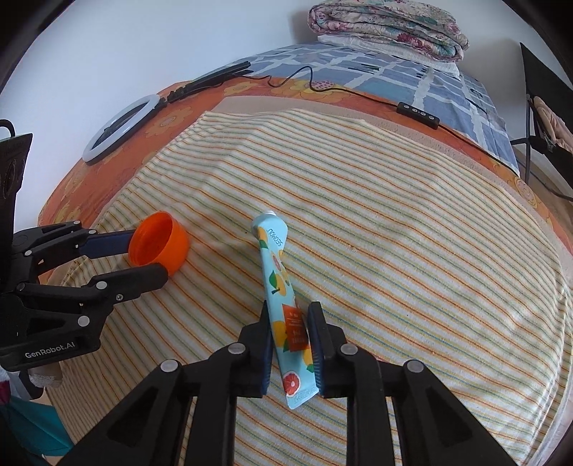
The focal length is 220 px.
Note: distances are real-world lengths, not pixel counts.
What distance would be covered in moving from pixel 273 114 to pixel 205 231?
6.28 inches

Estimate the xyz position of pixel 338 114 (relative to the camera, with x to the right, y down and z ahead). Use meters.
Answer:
(0.058, -0.156, 0.216)

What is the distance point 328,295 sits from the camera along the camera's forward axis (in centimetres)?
12.8

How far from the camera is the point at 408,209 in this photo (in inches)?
5.82

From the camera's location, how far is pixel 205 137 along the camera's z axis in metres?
0.23

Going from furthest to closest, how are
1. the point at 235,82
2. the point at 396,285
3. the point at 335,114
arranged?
the point at 235,82 > the point at 335,114 > the point at 396,285

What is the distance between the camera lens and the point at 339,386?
0.06 m

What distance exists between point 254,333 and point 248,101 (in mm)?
316

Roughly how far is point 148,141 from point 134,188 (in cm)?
16.2

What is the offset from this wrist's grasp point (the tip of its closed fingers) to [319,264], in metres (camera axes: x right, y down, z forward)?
(0.019, -0.027, 0.009)

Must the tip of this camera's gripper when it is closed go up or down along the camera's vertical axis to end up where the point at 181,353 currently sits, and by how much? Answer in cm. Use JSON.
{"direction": "down", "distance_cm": 3.2}

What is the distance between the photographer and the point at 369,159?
17.6 cm

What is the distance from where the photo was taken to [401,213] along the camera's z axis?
148 mm

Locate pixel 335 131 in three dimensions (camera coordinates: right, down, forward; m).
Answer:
(0.048, -0.120, 0.197)

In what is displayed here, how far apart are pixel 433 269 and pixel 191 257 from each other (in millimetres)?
171

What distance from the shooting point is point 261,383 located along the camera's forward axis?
65mm

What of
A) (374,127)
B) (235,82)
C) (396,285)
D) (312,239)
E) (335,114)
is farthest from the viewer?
(235,82)

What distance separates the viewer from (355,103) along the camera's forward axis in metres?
0.27

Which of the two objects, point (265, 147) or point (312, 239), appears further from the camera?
point (265, 147)

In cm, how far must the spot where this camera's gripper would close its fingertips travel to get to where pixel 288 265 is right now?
2.9

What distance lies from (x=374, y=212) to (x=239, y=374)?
13.6 centimetres

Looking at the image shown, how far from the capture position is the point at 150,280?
0.397 feet

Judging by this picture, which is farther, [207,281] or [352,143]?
[352,143]

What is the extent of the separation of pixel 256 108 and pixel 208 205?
0.17 metres

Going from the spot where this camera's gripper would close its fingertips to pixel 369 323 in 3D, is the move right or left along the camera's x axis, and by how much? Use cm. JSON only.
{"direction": "right", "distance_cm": 4.6}

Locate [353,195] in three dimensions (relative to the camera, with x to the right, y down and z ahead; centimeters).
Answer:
(5.0, -4.2, 16.0)

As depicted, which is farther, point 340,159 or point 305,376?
point 340,159
